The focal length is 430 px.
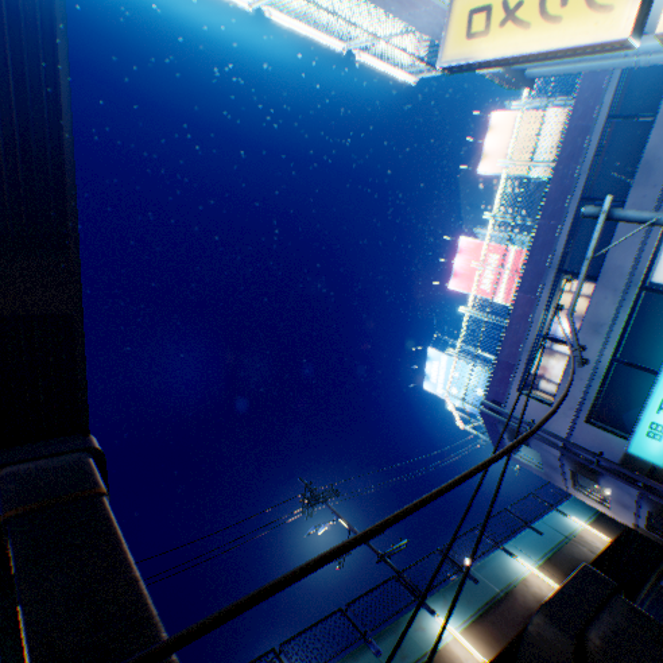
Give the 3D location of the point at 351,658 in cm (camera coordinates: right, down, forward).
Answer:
(58, 956, 1165)

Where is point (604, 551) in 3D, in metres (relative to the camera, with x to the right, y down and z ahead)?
(12.93, 10.52, 19.23)

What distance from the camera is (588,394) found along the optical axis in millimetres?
16684

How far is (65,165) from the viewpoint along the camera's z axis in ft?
53.8

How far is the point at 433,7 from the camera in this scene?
23.0ft

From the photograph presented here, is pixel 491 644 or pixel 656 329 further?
pixel 656 329

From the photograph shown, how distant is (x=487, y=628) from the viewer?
521 inches

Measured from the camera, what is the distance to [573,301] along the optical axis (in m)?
7.99

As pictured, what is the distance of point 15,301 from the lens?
1625cm

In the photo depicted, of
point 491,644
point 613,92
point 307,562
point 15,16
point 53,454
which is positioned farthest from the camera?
point 53,454

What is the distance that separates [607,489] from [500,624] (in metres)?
8.44

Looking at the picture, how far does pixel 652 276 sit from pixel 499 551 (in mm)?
11998

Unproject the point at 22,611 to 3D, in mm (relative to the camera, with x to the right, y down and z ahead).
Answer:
(-8452, 7722, 11247)

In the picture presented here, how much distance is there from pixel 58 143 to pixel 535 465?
24.3m

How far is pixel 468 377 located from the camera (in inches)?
830

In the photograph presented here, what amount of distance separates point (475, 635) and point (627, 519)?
933 centimetres

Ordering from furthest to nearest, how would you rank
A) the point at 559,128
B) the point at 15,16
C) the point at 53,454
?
the point at 559,128, the point at 53,454, the point at 15,16

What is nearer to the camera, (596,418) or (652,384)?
(652,384)

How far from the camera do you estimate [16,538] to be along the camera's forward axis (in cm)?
1348

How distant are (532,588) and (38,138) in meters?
24.1

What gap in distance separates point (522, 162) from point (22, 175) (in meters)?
19.1

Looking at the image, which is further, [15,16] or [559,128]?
[559,128]

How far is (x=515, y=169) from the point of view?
2076 centimetres
